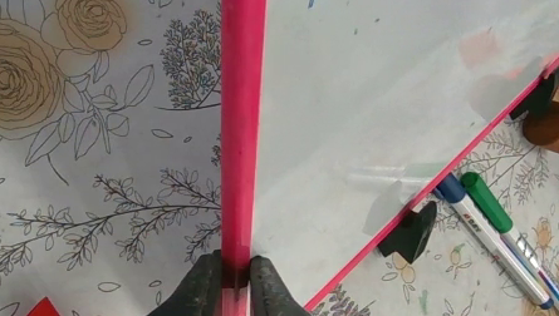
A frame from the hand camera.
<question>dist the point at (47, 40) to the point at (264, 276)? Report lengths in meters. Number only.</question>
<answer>0.127</answer>
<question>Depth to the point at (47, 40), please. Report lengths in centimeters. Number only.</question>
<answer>19.3</answer>
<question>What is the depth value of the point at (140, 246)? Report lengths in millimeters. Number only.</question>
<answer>198</answer>
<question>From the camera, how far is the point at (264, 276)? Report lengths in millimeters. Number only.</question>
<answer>123</answer>
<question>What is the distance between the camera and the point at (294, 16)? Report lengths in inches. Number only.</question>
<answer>4.0</answer>
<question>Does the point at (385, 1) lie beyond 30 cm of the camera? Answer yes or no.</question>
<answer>no</answer>
